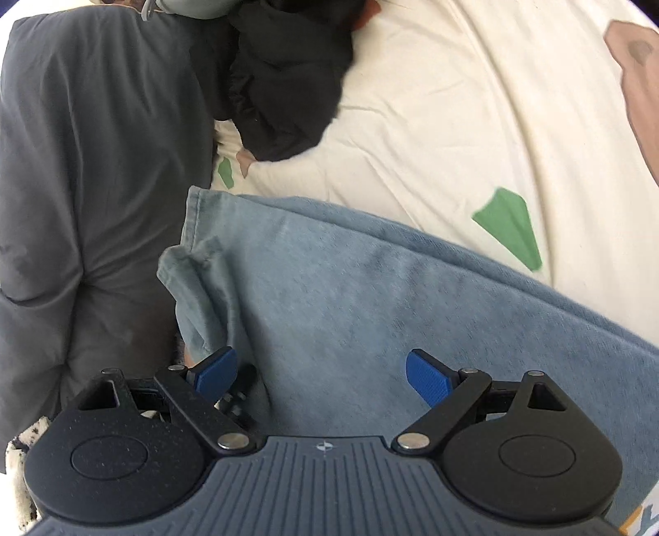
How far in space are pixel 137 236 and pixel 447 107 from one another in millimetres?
442

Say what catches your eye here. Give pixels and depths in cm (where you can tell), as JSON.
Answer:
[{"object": "cream sheet", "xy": [433, 124], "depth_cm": 20.7}, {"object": "spotty white cloth", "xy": [25, 450]}]

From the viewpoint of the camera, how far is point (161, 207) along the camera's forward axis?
40.7 centimetres

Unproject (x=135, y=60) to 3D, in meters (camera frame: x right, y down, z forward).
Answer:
(-0.267, -0.307, 0.277)

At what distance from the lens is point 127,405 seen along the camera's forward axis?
6.1 cm

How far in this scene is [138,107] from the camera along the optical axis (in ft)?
1.03

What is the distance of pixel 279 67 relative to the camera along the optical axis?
0.843 ft

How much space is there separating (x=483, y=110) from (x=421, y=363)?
18.9 centimetres

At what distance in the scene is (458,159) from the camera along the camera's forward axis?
19.5 cm

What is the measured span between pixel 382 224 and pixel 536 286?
0.357ft

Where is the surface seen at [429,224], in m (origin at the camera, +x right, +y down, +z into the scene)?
(0.074, -0.041, 0.209)

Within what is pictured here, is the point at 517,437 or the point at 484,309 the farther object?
the point at 484,309

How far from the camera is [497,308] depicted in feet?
0.53

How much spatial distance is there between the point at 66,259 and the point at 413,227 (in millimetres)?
492

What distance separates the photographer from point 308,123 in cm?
27.8

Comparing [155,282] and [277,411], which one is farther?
[155,282]

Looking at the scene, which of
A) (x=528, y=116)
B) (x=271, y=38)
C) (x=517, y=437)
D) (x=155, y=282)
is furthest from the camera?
(x=155, y=282)

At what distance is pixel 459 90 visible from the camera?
0.19m
